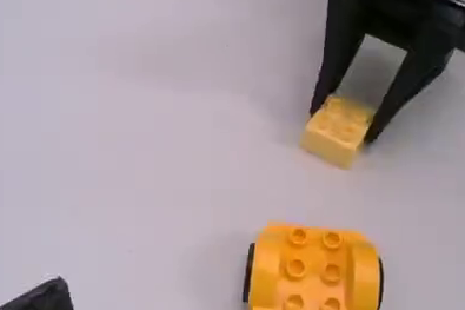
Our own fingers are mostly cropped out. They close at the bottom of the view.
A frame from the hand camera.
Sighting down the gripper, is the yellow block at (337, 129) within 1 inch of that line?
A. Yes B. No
B. No
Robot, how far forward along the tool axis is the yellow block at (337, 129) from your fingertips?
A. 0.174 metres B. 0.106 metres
A. 0.174 metres
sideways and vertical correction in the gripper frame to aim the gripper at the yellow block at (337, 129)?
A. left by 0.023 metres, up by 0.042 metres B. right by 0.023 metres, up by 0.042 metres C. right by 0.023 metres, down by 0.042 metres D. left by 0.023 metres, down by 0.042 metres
C. right by 0.023 metres, down by 0.042 metres
